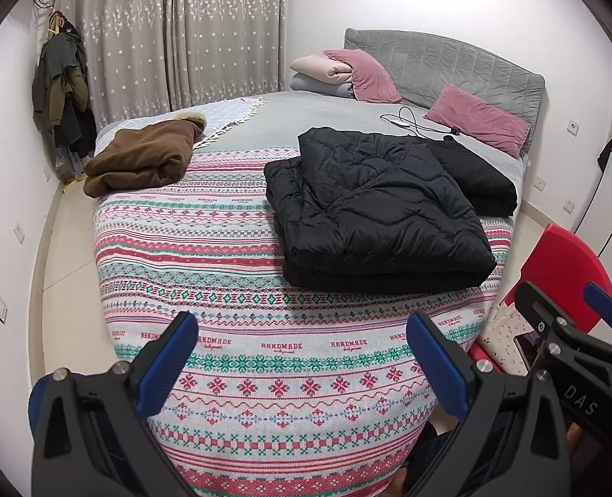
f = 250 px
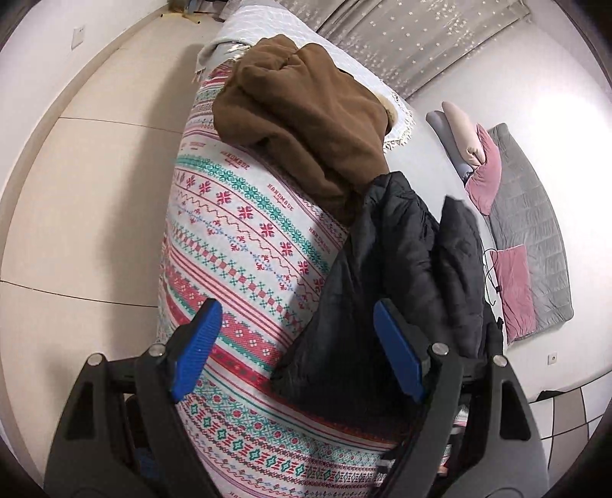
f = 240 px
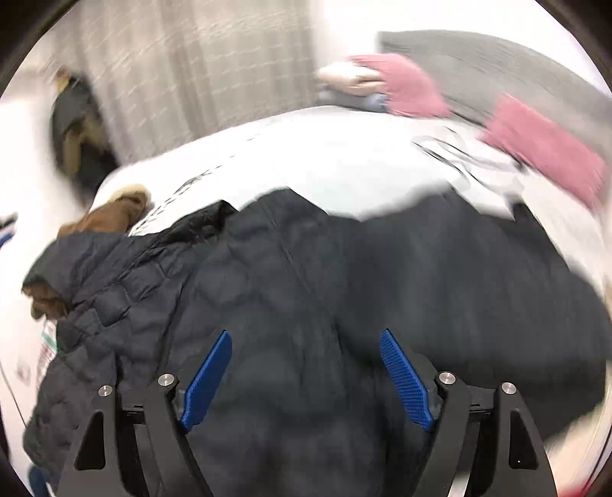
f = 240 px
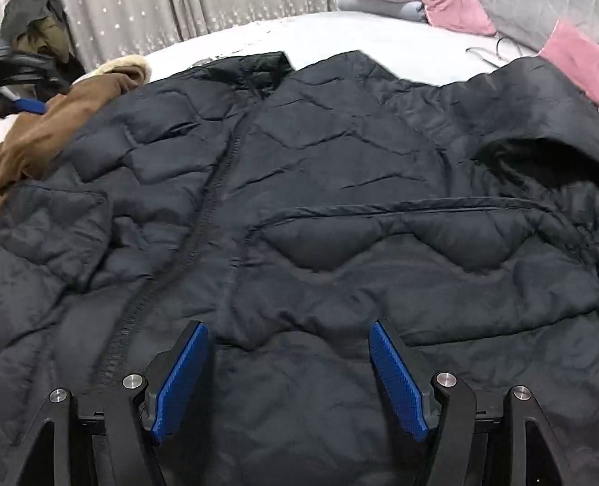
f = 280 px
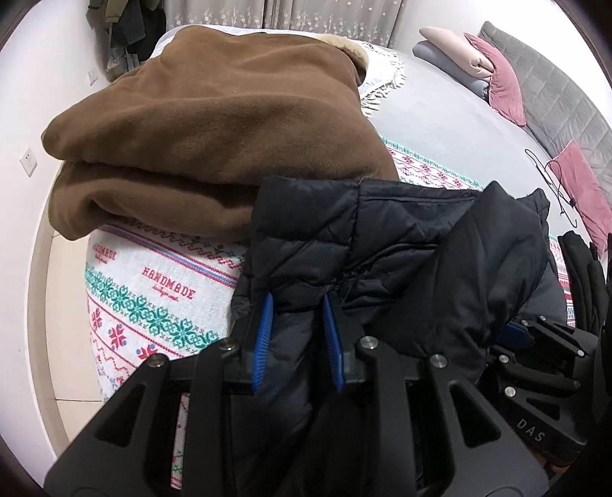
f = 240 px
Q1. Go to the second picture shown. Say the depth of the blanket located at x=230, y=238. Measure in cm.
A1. I'd say 20.2 centimeters.

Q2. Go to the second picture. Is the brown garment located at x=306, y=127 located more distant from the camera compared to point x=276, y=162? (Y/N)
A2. N

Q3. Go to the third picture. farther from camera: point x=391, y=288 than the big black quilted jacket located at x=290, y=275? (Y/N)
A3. N

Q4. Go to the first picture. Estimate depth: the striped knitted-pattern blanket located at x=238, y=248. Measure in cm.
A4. I'd estimate 31.0 centimeters.

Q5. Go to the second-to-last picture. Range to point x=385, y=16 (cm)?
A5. It's 95.6 centimeters away.

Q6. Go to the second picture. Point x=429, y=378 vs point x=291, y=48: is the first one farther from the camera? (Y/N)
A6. N

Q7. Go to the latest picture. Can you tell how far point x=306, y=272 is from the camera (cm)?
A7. 10.9 centimeters.

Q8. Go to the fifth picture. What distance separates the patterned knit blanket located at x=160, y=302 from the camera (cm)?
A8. It's roughly 11.9 centimeters from the lens.

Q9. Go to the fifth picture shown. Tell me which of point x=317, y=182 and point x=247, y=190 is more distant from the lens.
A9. Farther: point x=247, y=190

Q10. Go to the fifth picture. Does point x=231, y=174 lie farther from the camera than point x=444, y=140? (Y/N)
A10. N

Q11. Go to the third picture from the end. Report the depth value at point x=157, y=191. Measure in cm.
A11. 59.3 centimeters, roughly.

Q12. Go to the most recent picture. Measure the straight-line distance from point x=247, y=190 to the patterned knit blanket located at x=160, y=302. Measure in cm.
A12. It's about 8.5 centimeters.

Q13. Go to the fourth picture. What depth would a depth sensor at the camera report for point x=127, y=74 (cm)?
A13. About 39.9 centimeters from the camera.

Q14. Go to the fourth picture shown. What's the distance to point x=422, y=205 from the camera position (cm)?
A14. 13.1 centimeters, roughly.

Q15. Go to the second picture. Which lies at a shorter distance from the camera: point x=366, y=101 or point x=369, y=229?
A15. Point x=369, y=229 sits closer.

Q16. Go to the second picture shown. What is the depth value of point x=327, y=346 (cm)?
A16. That's 17.4 centimeters.

